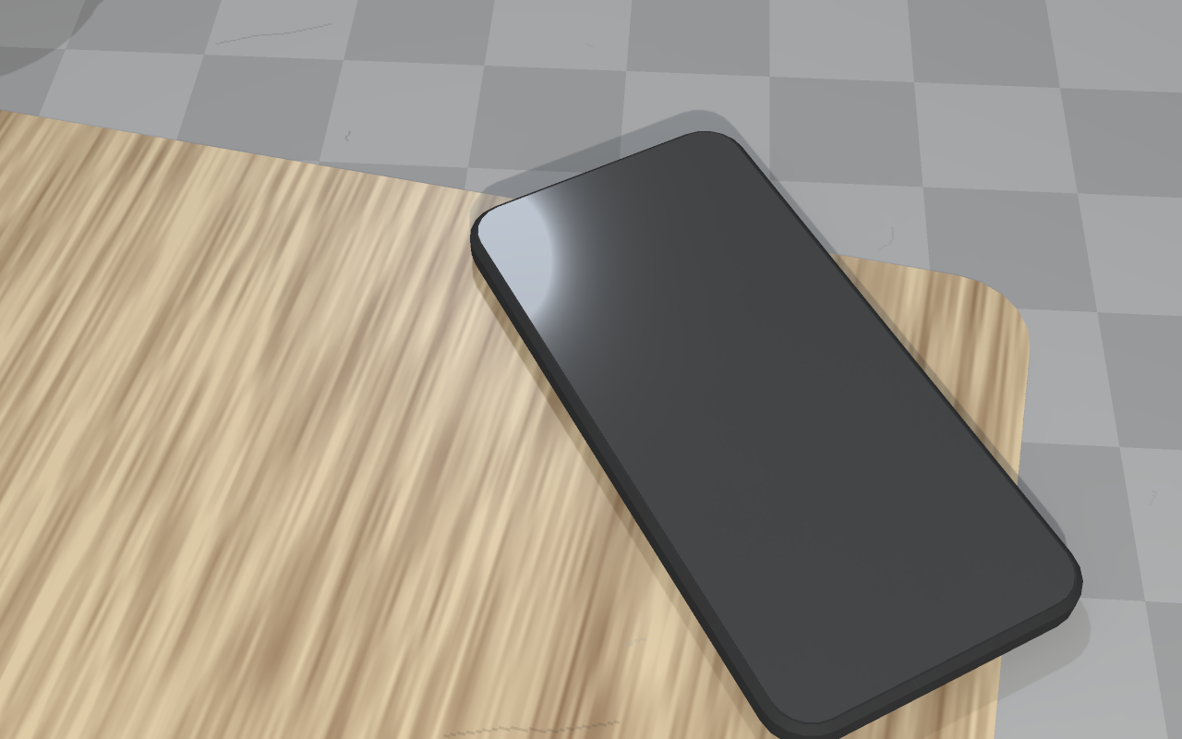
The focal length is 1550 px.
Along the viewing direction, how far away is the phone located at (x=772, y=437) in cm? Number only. 32.6
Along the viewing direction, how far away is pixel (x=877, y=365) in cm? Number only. 33.7
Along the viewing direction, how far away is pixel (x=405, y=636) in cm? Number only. 30.8
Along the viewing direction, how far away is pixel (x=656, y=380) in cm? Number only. 33.6
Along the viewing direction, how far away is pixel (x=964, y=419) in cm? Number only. 33.9
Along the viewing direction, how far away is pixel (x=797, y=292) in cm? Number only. 35.0
